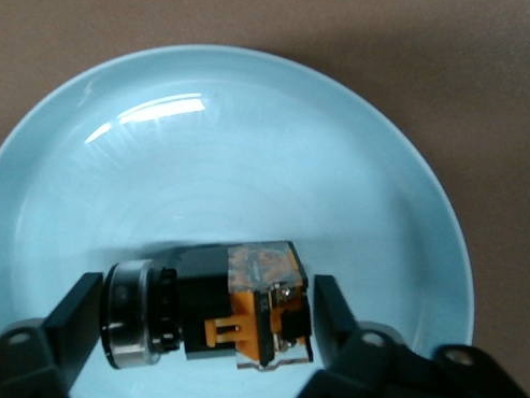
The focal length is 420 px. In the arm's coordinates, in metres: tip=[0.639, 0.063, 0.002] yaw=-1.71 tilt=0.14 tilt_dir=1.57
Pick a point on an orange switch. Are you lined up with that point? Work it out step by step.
Orange switch: pixel (209, 314)
Where the gripper would land: (208, 303)
Gap right in the picture ≈ 0.007 m
Gap up in the picture ≈ 0.013 m (measured parallel to the ground, though from here the point appears below the landing spot)
Picture right, in the arm's axes = (cos(yaw), sin(yaw)) = (cos(-1.71), sin(-1.71)) = (-0.139, -0.990)
Picture up, in the arm's axes = (-sin(yaw), cos(yaw)) = (0.990, -0.139)
Move = gap right × picture right + gap up × picture up = 0.007 × (-0.139, -0.990) + 0.013 × (0.990, -0.139) = (0.012, -0.009) m
Goal = tip + move = (0.639, 0.063) + (0.012, -0.009) = (0.651, 0.054) m
Length of the move = √(0.012² + (-0.009)²) = 0.015 m
Lined up (within 0.02 m)? 0.015 < 0.02, so yes
